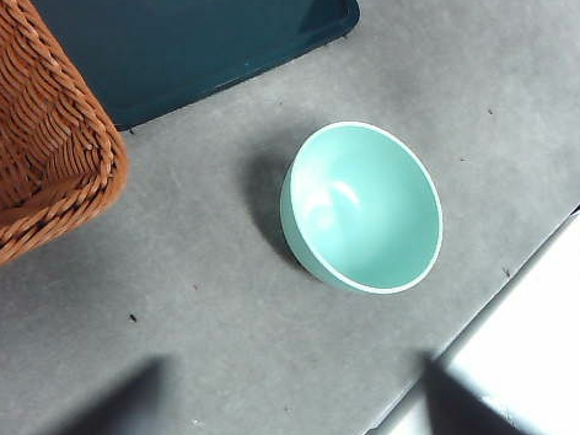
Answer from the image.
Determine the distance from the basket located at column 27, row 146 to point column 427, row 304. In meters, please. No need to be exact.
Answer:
0.30m
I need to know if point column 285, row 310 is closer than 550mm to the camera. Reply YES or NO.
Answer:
YES
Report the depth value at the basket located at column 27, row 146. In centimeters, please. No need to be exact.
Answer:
32cm
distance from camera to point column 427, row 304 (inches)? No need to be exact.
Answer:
17in
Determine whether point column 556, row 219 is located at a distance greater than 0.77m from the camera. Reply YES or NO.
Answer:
NO
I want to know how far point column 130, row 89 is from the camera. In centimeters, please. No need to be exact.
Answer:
37cm
